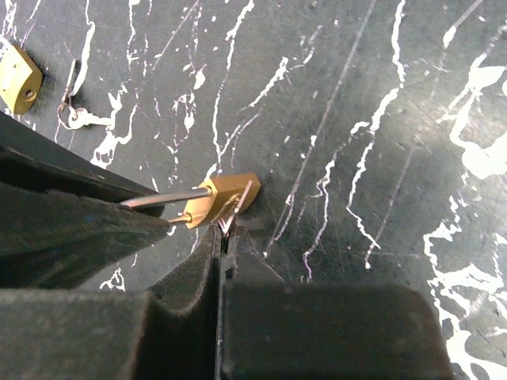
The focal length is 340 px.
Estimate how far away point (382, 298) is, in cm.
3.4
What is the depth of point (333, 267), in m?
0.153
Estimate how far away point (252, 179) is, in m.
0.158
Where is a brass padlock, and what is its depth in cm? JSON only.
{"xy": [17, 74], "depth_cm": 23.3}
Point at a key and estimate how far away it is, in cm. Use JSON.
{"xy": [80, 118], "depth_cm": 22.2}
